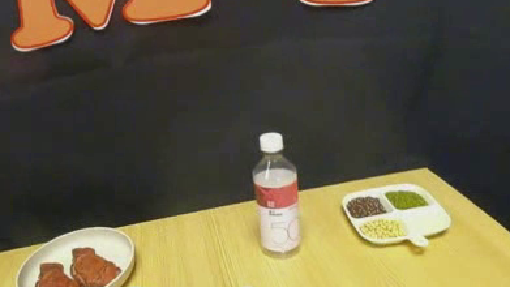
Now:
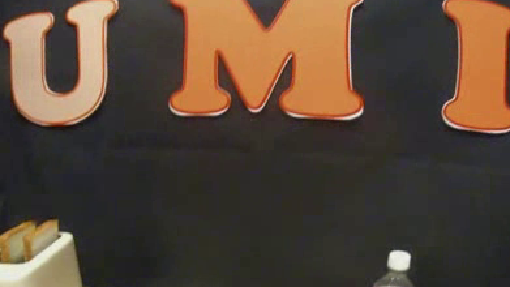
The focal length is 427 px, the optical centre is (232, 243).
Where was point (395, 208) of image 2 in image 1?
[267, 92]
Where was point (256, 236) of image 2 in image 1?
[130, 152]
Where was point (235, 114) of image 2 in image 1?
[80, 36]
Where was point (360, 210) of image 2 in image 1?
[231, 101]
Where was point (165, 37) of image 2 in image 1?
out of view
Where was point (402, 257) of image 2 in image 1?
[273, 138]
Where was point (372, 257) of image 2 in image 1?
[250, 144]
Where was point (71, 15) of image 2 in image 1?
out of view
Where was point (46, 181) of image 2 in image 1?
out of view
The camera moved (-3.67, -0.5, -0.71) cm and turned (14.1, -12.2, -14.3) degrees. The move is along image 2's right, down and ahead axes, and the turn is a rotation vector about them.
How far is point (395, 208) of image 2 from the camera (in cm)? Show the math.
Same point in image 1: (267, 92)
Lens distortion: too large to triangulate
Estimated depth ≈ 71.9 cm
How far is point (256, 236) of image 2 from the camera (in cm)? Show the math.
Same point in image 1: (130, 152)
Lens distortion: too large to triangulate
Estimated depth ≈ 78.1 cm
